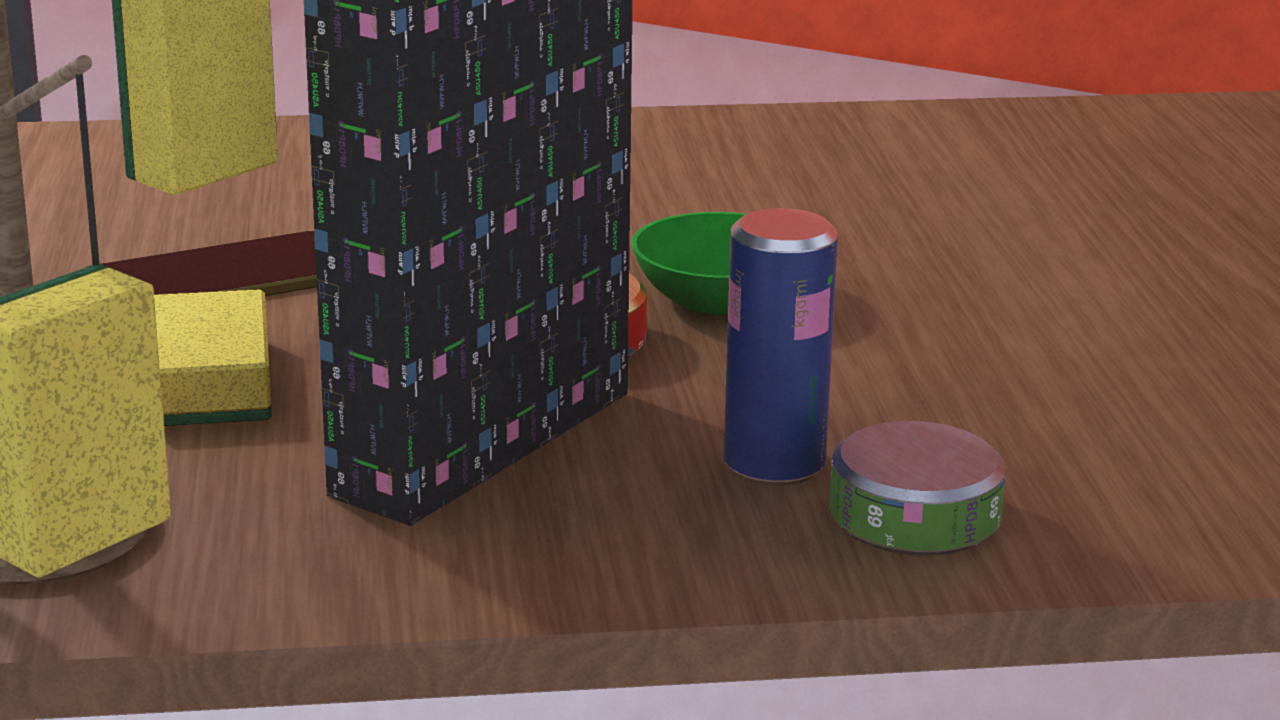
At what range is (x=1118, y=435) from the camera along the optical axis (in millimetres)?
1249

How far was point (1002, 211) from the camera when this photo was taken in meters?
1.559

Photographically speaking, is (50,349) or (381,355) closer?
(50,349)

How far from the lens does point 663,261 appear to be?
142.7cm

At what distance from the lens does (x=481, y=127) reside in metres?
1.113

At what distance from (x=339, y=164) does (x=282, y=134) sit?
610mm

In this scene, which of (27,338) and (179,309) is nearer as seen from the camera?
(27,338)

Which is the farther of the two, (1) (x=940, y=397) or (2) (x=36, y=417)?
(1) (x=940, y=397)

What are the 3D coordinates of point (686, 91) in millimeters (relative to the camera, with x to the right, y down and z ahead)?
(83, -477, 4143)

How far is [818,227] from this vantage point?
3.781ft

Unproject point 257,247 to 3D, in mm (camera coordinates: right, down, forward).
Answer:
(-239, -70, 1459)

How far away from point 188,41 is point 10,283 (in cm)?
14.6

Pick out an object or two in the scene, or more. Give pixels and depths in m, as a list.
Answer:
- can (779,345): 1.154 m

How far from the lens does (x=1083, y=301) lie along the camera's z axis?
141.9 cm

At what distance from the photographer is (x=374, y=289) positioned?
110.4 cm

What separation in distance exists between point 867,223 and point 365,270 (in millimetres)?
517

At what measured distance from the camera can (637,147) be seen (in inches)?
65.67

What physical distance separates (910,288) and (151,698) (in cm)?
58.4
